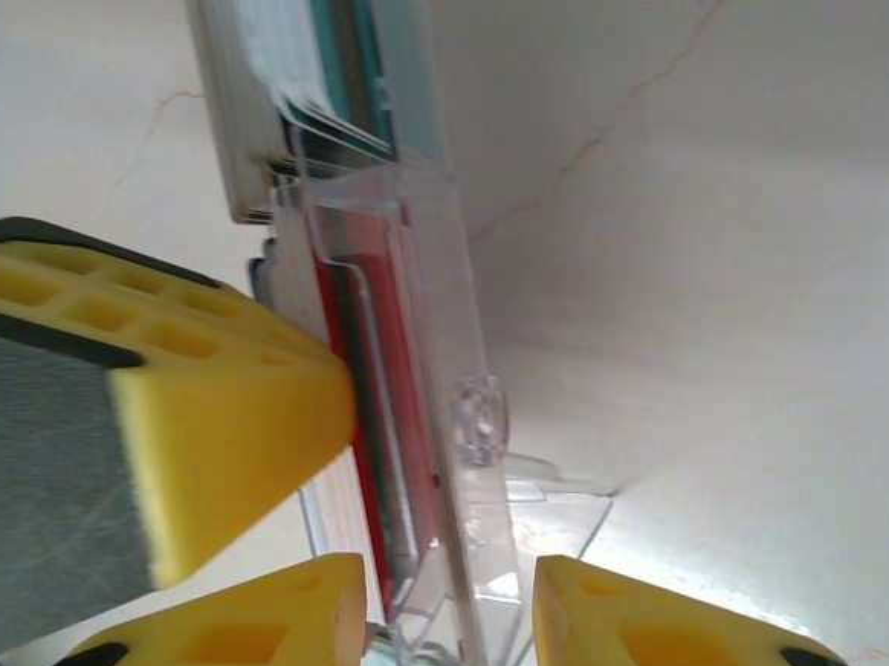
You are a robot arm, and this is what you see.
end effector tip to the red cards seen at (365, 397) distance ... 4 centimetres
